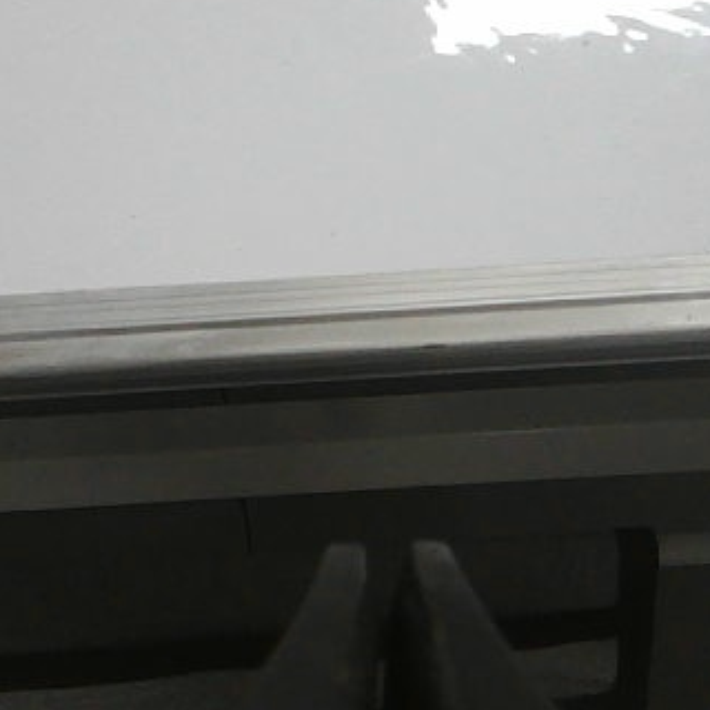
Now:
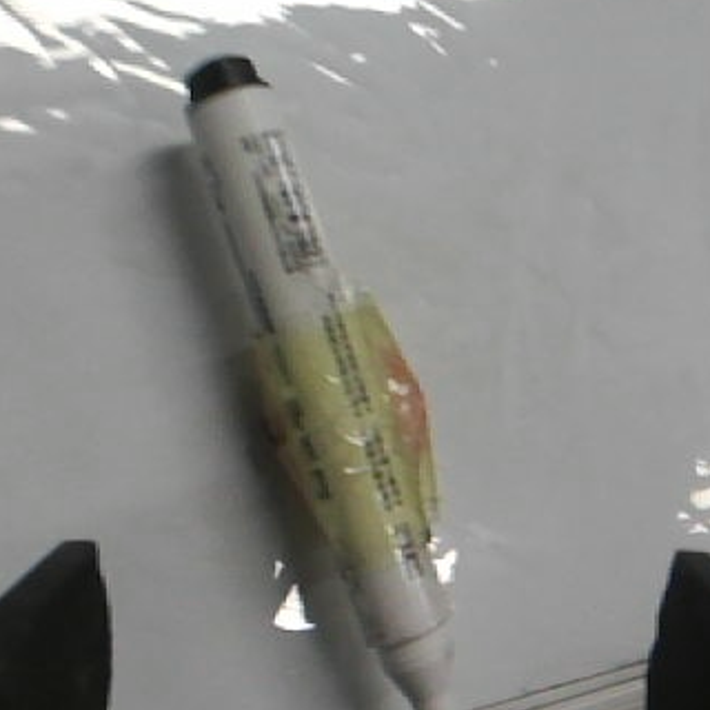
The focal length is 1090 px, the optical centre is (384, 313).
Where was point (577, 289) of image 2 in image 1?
out of view
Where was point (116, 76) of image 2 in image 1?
out of view
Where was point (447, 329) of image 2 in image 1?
out of view
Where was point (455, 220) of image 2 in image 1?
out of view
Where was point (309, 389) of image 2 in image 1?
out of view
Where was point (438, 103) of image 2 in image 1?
out of view
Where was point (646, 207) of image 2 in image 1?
out of view
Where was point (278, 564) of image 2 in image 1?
out of view
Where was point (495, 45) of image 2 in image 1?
out of view
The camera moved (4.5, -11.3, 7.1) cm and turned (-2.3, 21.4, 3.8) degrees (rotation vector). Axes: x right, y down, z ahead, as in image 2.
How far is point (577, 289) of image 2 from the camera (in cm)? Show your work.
Match in image 1: out of view, so can't triangulate
Depth: about 22.2 cm
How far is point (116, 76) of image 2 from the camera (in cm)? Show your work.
Match in image 1: out of view, so can't triangulate
Depth: about 19.7 cm
